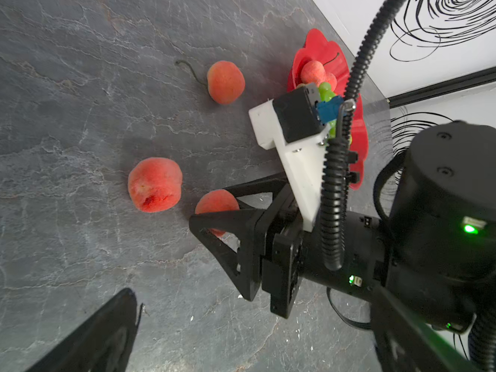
1. What is the forward (approach-axis) distance from the jaw tips to the stemmed peach at [226, 82]?
(a) 20.4cm (b) 13.6cm
a
2. how far to strafe and how far to raise or lower to aim at the stemmed peach at [226, 82]
(a) left: 2.6cm, up: 3.4cm (b) right: 2.6cm, up: 3.4cm (c) right: 2.6cm, down: 3.4cm (d) left: 2.6cm, down: 3.4cm
a
